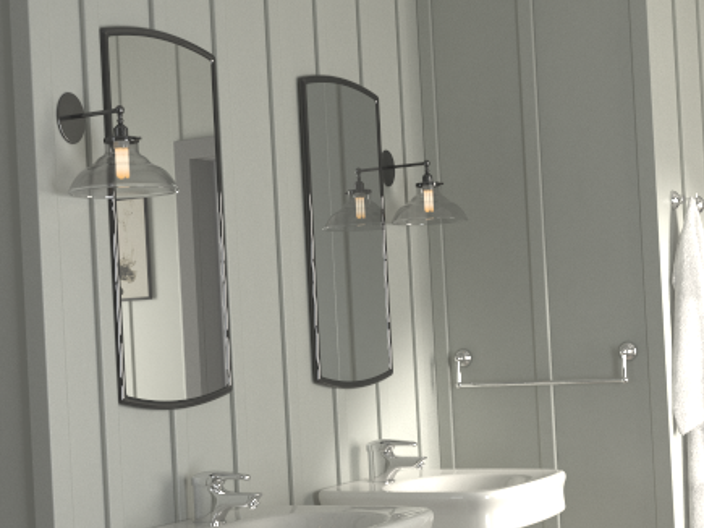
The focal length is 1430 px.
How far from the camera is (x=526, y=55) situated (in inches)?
172

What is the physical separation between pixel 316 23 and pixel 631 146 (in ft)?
3.27

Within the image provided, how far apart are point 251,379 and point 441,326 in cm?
102

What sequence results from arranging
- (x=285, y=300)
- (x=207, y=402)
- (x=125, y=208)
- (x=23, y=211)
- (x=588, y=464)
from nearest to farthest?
(x=23, y=211)
(x=125, y=208)
(x=207, y=402)
(x=285, y=300)
(x=588, y=464)

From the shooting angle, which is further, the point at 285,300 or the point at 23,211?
the point at 285,300

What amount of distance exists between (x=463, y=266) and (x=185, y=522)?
4.91 feet

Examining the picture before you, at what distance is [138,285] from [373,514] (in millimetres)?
757

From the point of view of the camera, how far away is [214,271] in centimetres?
351

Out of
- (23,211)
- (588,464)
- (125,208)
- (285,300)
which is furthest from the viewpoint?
(588,464)

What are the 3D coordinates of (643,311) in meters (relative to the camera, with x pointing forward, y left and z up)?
(4.18, -0.86, -0.14)

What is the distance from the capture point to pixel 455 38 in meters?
4.51

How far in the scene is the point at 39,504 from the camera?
3003 millimetres

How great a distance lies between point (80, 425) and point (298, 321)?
2.96 ft

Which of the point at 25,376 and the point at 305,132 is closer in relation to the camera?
the point at 25,376

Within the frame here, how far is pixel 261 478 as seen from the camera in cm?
365

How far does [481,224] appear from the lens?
14.6ft

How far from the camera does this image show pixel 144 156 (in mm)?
3315

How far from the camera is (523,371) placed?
172 inches

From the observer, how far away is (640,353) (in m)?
4.18

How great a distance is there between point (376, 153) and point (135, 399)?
1.33 meters

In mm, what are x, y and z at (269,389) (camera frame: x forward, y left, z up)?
(3709, 212, -325)

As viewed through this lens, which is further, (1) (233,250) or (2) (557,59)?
(2) (557,59)

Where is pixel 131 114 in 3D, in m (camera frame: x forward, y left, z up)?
(3.29, 0.49, 0.34)
